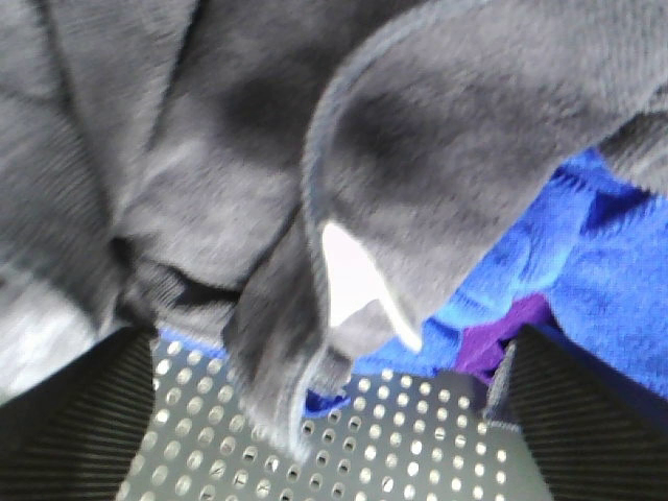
Question: To slide the towel near x=210, y=157 away from the centre of the photo, which side of it should you push on, left or right?
Answer: Right

Question: Pushing it away from the image centre, which direction does the towel near x=210, y=157 go: right or left?
Answer: Left

